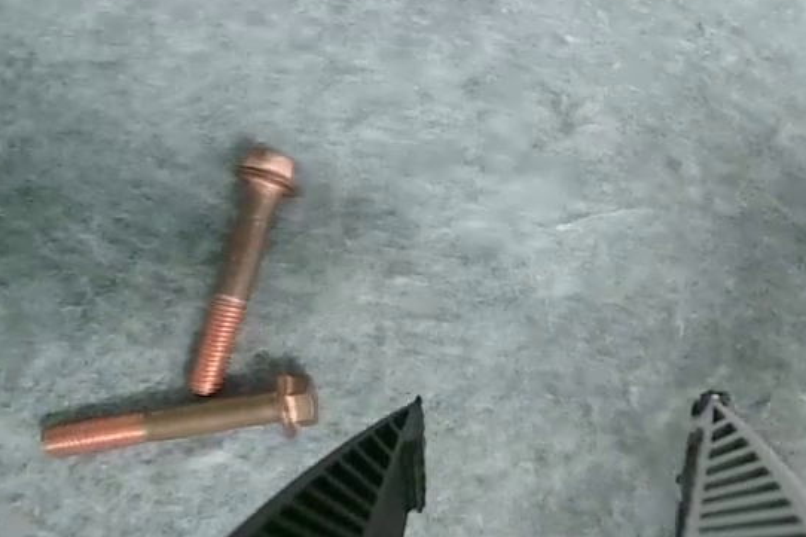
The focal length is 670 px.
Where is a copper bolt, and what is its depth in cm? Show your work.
Location: (290, 405)
Opposite edges: (48, 427), (318, 402)
Size in pixels = sqrt((318 - 48)^2 + (427 - 402)^2) = 271 px
True size ≈ 7.4 cm
Depth = focal length * true size / size in pixels = 670 * 7.4 / 271 = 18.3 cm
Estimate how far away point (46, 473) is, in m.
0.190
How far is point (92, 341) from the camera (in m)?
0.197
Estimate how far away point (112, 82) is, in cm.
20.8
